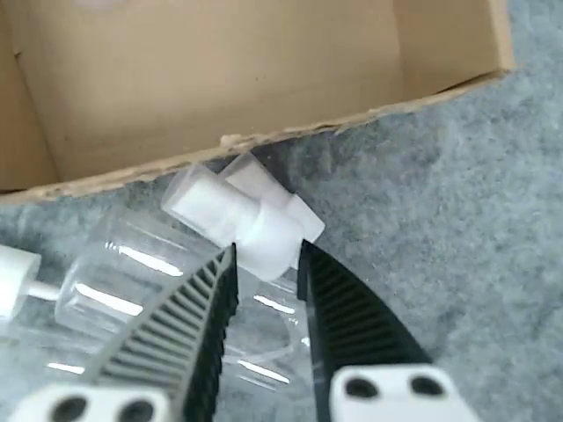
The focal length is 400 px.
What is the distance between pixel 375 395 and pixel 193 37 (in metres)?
0.134

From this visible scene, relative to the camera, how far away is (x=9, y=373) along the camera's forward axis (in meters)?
0.153

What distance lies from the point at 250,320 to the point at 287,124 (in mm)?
79

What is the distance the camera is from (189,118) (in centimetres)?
14.9

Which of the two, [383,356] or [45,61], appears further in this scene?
[45,61]

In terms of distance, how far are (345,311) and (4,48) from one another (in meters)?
0.142

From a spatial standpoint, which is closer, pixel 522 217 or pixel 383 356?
pixel 383 356

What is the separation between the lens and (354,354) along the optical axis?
3.40 inches

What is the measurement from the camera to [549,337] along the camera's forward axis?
170mm

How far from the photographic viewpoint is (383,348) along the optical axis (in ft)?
0.290

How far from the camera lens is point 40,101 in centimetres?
14.4

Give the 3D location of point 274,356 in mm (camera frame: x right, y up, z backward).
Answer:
(-2, -58, -161)

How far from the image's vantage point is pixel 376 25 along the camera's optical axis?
0.154 meters

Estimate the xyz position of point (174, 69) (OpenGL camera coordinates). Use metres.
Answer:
(-0.039, 0.054, -0.148)

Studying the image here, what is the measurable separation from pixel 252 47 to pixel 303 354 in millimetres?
122

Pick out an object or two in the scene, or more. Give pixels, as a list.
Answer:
- clear bottle (265,317)

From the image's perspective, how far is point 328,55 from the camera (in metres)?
0.152
